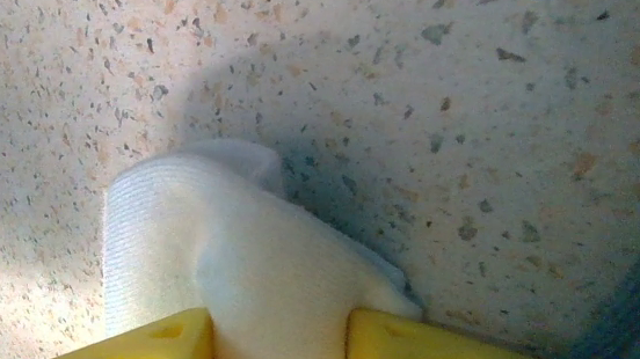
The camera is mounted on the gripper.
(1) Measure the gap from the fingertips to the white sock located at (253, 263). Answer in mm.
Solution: approx. 19 millimeters
